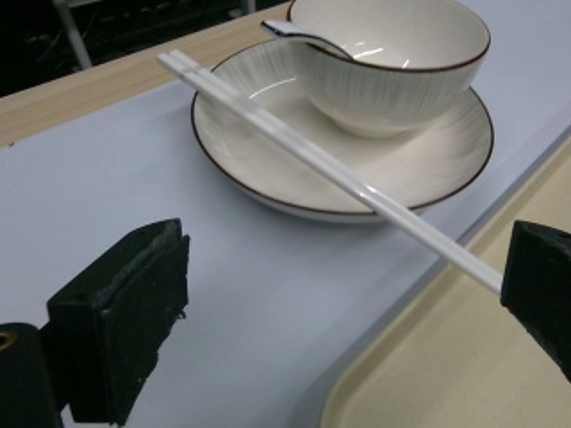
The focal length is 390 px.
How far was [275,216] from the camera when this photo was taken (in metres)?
0.22

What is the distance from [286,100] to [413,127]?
98mm

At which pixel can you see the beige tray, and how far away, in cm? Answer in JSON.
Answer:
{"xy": [504, 357], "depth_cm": 16.7}

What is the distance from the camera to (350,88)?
0.642 ft

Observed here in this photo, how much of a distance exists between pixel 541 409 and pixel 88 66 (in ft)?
5.54

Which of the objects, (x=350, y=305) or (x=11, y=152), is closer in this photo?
(x=350, y=305)

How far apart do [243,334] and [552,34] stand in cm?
42.9

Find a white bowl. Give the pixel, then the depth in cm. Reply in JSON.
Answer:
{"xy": [388, 56], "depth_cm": 26.0}

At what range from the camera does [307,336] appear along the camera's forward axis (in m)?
0.18

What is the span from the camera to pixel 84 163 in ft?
0.81

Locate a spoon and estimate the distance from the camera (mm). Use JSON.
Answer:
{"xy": [300, 36], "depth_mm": 173}

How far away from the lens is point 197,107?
0.23 m

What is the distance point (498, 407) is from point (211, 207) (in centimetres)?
17.1

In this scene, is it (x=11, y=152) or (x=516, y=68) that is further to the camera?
(x=516, y=68)

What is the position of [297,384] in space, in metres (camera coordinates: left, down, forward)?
(-0.005, 0.073, 0.165)

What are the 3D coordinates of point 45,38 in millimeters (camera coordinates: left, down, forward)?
(905, -667, 1519)

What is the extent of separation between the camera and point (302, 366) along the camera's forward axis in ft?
0.56

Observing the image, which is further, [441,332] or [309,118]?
[309,118]

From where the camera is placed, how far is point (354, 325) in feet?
0.60

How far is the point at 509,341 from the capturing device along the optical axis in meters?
0.17

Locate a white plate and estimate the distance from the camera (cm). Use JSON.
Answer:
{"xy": [432, 161], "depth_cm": 23.6}
